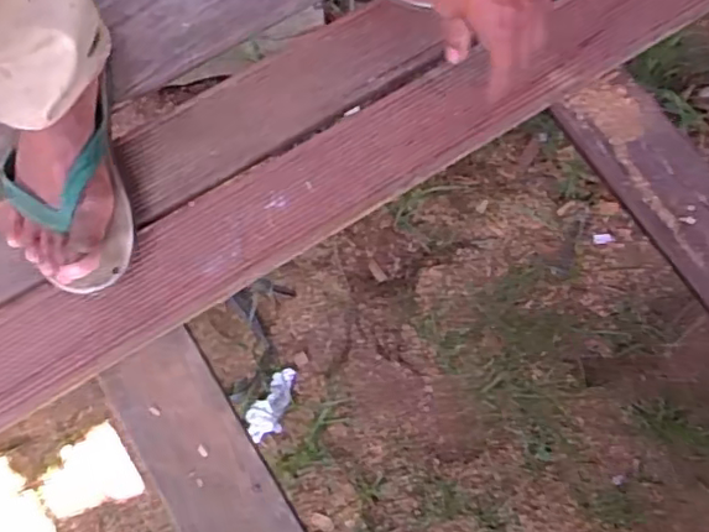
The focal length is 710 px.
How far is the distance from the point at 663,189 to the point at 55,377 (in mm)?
588

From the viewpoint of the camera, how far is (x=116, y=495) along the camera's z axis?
1393 mm

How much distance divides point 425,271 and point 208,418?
34.88 inches

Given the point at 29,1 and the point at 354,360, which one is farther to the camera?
the point at 354,360

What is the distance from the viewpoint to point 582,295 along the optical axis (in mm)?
1440

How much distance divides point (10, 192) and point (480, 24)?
440 millimetres

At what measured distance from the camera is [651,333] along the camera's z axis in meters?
1.414

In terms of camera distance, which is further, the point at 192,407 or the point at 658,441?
the point at 658,441

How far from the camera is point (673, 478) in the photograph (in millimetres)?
1330

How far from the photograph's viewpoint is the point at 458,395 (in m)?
1.403

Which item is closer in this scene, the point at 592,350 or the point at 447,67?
the point at 447,67

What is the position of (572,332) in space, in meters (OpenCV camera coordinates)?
(0.440, 0.133, 1.418)

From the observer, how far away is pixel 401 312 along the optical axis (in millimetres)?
1461

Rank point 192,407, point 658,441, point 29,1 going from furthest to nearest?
point 658,441 > point 192,407 > point 29,1

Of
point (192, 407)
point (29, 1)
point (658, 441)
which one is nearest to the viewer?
point (29, 1)

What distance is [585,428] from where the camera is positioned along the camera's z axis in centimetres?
135.8

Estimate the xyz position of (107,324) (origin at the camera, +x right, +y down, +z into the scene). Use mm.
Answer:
(-220, 52, 654)

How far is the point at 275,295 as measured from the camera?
1.486 m

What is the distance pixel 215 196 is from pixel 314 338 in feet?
2.642

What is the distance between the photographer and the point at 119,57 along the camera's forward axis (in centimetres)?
71.5

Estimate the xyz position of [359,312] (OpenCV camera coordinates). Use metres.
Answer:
(0.012, 0.094, 1.465)

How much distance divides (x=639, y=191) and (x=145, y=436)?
1.673 ft

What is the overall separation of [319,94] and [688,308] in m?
1.014
